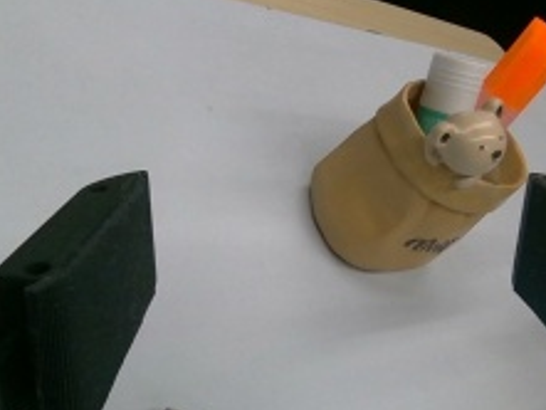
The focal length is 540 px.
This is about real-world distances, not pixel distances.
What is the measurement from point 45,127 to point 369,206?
0.15 meters

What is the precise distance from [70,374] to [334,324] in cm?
18.3

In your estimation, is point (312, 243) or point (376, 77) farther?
point (376, 77)

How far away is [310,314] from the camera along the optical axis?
0.794 feet

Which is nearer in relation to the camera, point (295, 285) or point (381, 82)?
point (295, 285)

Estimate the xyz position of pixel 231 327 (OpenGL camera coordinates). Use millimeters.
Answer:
(-17, -50, -219)

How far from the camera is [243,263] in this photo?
0.794 ft

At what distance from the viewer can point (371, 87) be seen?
0.39m

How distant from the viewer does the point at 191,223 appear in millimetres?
241

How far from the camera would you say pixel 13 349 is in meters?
0.07

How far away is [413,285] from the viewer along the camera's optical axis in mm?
287

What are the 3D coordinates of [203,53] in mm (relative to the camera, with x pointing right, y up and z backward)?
(-41, 90, -321)

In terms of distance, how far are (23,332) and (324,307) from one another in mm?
188

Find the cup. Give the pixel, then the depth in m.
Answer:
(396, 213), 0.243 m

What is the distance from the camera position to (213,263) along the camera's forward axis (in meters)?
0.23

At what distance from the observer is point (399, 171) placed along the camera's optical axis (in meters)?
0.23

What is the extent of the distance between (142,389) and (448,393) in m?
0.15

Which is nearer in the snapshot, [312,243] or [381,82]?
[312,243]
